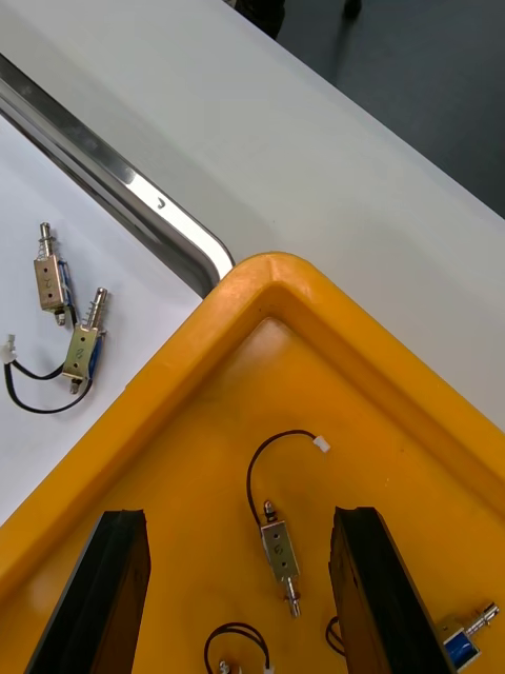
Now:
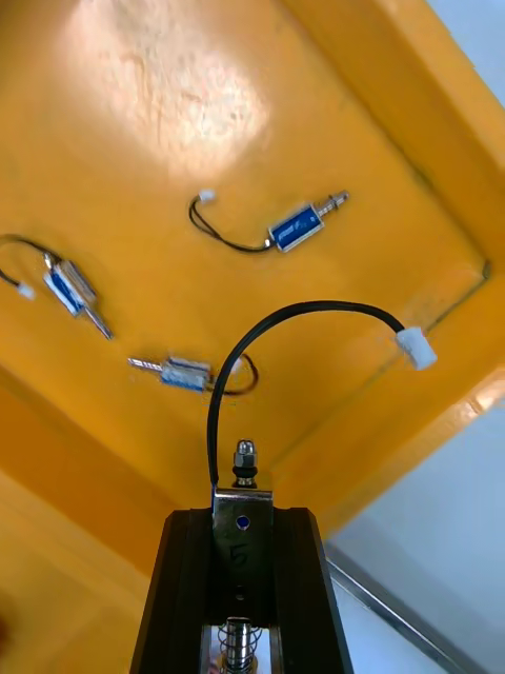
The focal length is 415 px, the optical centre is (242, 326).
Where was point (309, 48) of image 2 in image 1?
[429, 464]
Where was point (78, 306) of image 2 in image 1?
out of view
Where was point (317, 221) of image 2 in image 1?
[467, 648]
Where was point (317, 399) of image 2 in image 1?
out of view
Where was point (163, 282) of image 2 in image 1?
out of view
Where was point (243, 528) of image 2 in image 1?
moved
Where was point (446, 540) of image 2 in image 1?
out of view
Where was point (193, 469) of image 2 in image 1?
out of view
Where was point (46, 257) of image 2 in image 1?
out of view
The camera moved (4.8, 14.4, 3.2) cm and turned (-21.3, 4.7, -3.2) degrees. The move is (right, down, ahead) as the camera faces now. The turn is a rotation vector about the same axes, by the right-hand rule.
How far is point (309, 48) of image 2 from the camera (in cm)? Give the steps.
Same point in image 1: (429, 464)
Lens distortion: small
Corrected for the turn = (429, 464) rotated by (21.3, -4.7, 3.2) degrees = (377, 312)
Shift in y = 312 - 48 = 264 px
Pixels from centre = 312 - 326 = -14 px
Depth = (focal length × move down - pixels from centre × move ahead) / shift = (415 × 14.4 - (-14) × 3.2) / 264 = (5976 - (-44.8)) / 264 = 6020.8 / 264 = 22.8 cm
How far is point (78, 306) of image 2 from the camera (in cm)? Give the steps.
Same point in image 1: out of view, so can't triangulate
Depth by eye ≈ 24.3 cm
